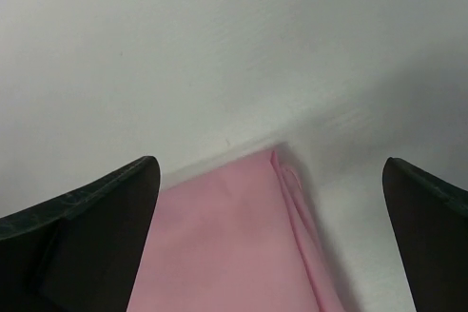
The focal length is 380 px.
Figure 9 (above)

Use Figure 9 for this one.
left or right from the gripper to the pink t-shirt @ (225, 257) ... Left
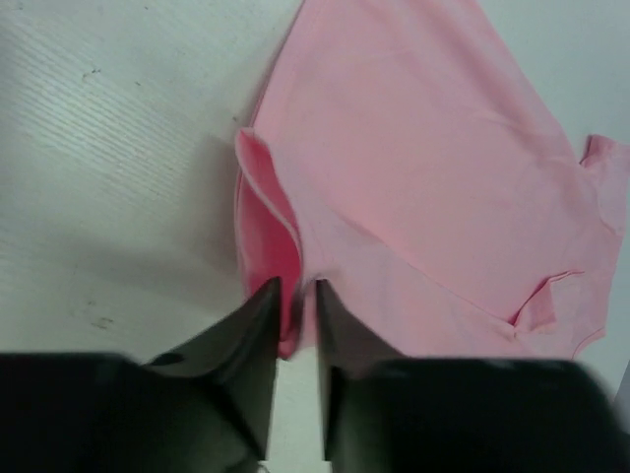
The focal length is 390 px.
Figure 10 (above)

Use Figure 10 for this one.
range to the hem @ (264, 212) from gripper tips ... 6 cm
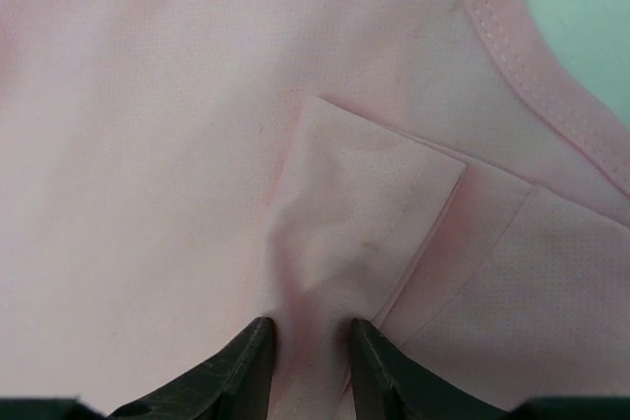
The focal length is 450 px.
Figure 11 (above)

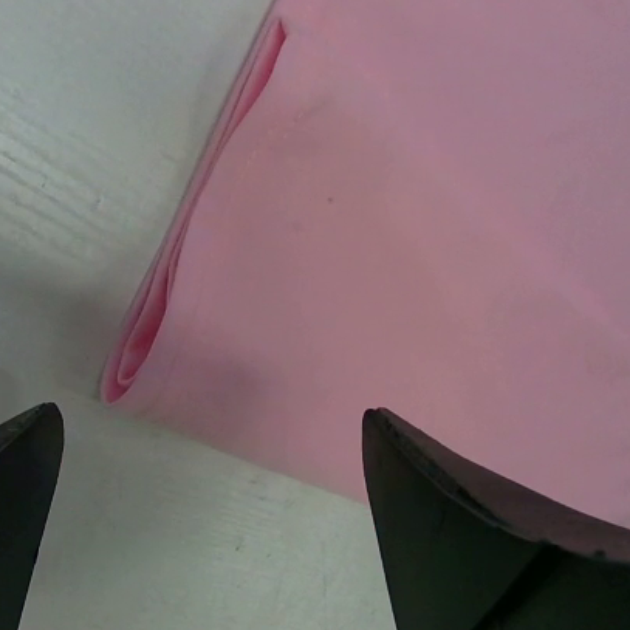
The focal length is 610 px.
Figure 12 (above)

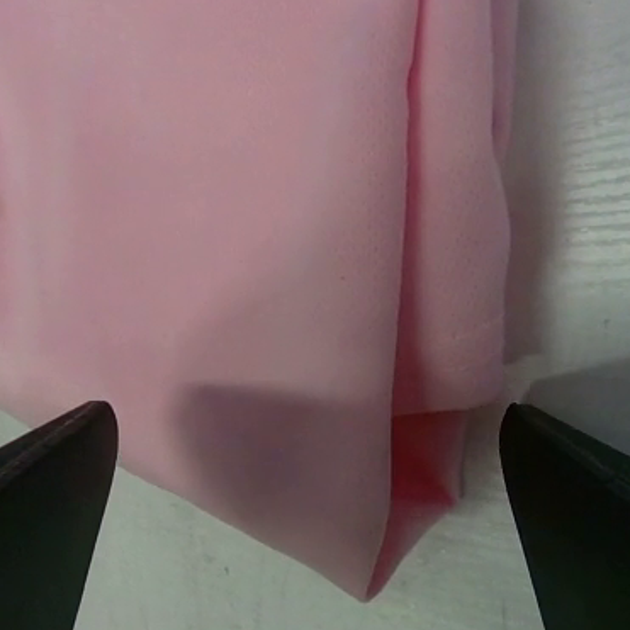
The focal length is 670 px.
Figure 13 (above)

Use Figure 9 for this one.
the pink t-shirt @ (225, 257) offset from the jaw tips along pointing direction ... 1 cm
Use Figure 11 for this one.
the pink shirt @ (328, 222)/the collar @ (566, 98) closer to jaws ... The pink shirt
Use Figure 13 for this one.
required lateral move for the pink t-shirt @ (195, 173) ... Left
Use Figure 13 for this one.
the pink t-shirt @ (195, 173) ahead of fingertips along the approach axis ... 5 cm
